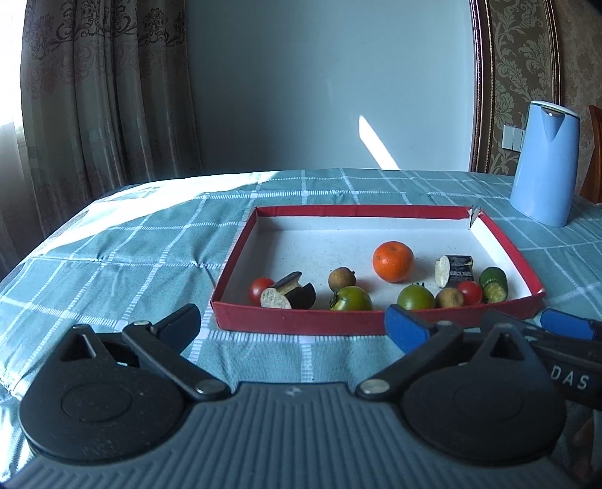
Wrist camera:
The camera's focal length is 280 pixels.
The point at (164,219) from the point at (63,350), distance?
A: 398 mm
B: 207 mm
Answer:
A
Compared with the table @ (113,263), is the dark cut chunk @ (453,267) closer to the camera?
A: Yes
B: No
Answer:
A
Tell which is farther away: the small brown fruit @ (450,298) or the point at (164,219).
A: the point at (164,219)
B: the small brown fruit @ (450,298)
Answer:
A
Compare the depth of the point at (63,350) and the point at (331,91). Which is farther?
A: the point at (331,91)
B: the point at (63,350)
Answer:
A
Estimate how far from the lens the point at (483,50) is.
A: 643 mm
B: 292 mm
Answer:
A
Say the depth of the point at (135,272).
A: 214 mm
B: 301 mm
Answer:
B
